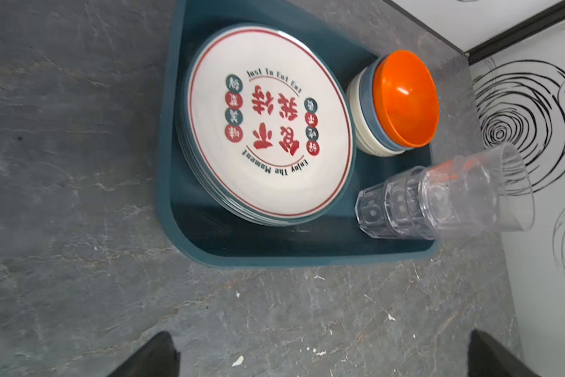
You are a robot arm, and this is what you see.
In the real world, how wide is the top plate in cm? Answer in a sentence.
The estimated width of the top plate is 19.3 cm.
depth from camera for the top plate
Answer in cm. Answer in a sentence.
From where the picture was taken, the top plate is about 33.4 cm away.
How far from the orange bowl at (406, 97) is the top plate at (268, 122) in cm? Answer in a sentence.
distance from the top plate at (268, 122) to the orange bowl at (406, 97) is roughly 19.5 cm
What's nearer the camera in this picture, the orange bowl or the dark teal plastic bin? Answer in a sentence.
Between the orange bowl and the dark teal plastic bin, the one that comes first in depth is the dark teal plastic bin.
